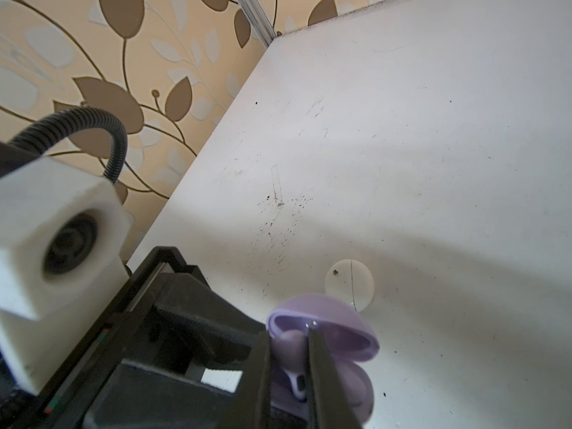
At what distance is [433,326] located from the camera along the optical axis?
20.3 cm

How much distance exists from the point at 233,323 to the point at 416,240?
0.653 ft

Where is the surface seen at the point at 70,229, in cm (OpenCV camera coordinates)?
(-6.3, 0.4, 7.1)

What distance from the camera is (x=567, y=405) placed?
0.494 feet

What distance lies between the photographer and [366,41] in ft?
1.42

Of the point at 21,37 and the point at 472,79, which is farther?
the point at 21,37

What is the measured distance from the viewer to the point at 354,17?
497 mm

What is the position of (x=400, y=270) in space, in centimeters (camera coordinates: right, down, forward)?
(11.2, 5.0, 23.6)

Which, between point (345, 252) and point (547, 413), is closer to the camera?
point (547, 413)

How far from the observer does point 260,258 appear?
1.114ft

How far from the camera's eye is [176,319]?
11.9 cm

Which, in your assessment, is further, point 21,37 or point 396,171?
point 21,37

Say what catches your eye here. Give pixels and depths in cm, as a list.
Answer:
- lilac earbud (289, 344): 9.1 cm
- raised lid (330, 325): 10.0 cm
- open lilac charging case (358, 383): 9.6 cm
- shut white round case (349, 284): 23.6 cm

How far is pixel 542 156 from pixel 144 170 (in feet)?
2.29

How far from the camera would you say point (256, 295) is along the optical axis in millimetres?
315

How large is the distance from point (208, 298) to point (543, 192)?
275 millimetres

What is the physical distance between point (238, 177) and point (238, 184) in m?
0.02

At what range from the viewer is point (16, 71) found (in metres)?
0.42
